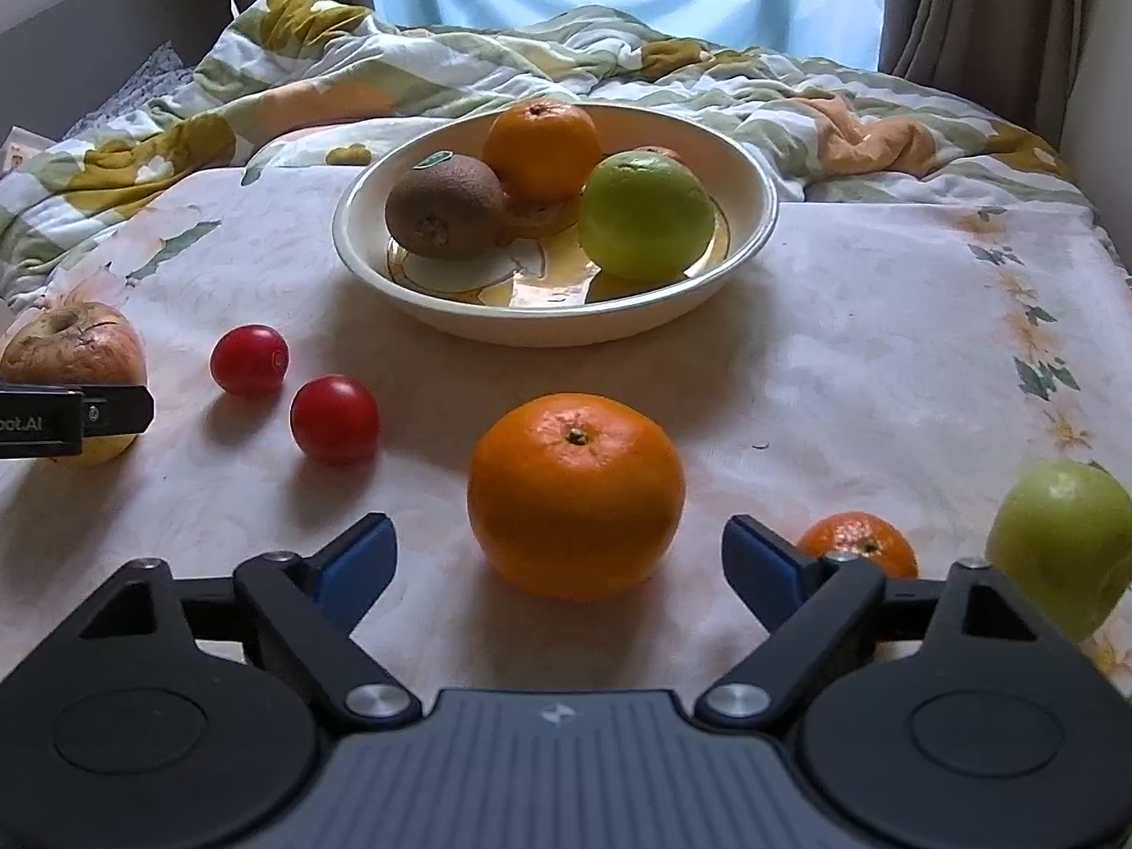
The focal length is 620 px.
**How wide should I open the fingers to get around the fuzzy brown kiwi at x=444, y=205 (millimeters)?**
Best guess: 53 mm.

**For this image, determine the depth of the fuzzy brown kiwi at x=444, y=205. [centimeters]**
Somewhere near 24.3 cm.

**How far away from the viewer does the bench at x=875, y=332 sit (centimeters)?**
About 22.9 cm.

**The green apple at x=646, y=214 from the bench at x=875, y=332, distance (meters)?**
About 0.107 m apart.

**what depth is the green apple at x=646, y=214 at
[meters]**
That's 0.223 m.

